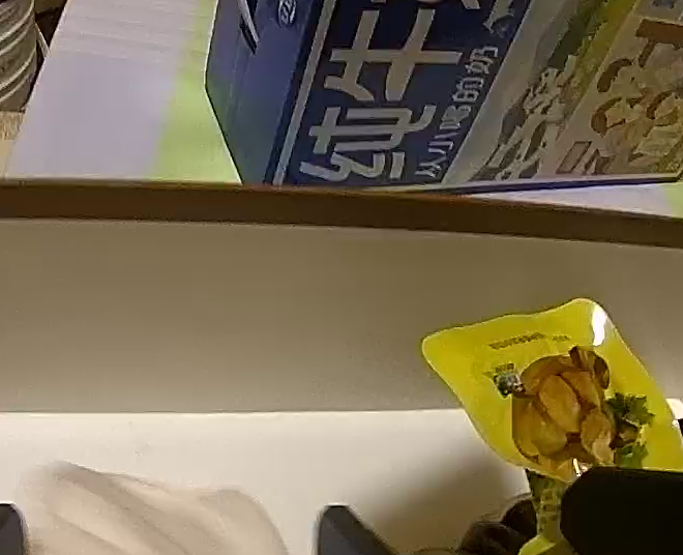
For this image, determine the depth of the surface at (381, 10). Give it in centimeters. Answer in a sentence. From where the picture was taken, the surface at (381, 10) is about 27.0 cm away.
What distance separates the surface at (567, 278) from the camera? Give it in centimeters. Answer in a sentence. The distance between the lens and the surface at (567, 278) is 24.1 cm.
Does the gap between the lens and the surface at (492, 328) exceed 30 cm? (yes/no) no
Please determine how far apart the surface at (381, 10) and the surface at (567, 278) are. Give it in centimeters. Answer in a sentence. Measured in 3D, the distance from the surface at (381, 10) to the surface at (567, 278) is 11.4 cm.
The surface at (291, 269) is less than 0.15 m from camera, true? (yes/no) no
